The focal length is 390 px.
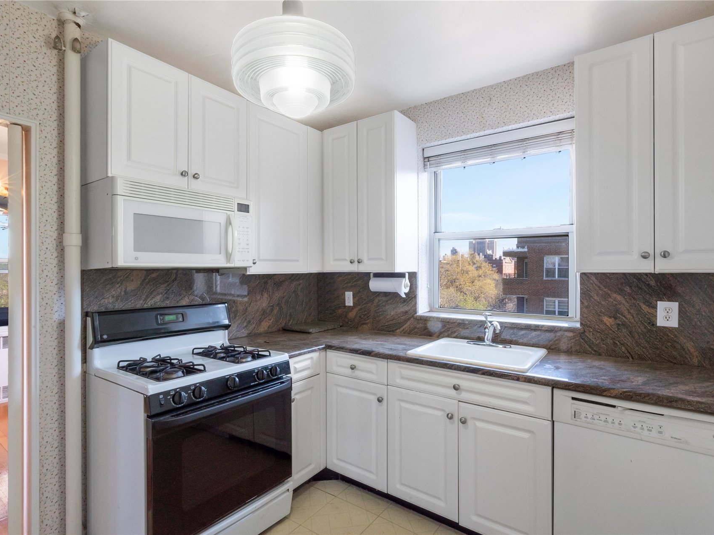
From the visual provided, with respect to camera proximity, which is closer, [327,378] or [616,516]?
[616,516]

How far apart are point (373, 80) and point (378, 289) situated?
4.44ft

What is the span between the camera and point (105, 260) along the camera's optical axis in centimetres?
171

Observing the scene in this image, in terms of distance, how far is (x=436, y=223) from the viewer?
2.81 metres

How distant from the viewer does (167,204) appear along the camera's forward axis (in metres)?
1.84

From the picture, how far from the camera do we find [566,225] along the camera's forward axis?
7.43ft

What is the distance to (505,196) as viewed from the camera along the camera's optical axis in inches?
98.7

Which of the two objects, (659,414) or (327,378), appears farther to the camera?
(327,378)

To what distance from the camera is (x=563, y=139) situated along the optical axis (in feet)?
7.34

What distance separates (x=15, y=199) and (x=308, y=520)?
2099mm

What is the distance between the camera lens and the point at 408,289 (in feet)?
8.85

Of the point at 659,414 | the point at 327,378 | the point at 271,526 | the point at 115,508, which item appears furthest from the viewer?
the point at 327,378

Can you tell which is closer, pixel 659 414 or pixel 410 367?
pixel 659 414

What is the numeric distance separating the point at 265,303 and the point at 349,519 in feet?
4.78

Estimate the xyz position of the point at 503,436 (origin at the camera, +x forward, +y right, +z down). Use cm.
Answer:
(174, 66, 76)

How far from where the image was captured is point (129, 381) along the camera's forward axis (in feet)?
5.22

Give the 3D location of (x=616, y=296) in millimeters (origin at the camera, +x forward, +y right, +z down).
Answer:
(2003, 1355, 151)

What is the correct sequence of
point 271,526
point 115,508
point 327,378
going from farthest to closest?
point 327,378
point 271,526
point 115,508

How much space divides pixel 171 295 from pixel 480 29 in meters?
2.14

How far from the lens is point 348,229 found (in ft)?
8.91

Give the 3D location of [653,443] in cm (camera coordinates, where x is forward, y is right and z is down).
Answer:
(141, 109, 65)

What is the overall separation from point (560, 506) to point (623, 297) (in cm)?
107

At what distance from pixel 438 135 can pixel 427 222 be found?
61cm
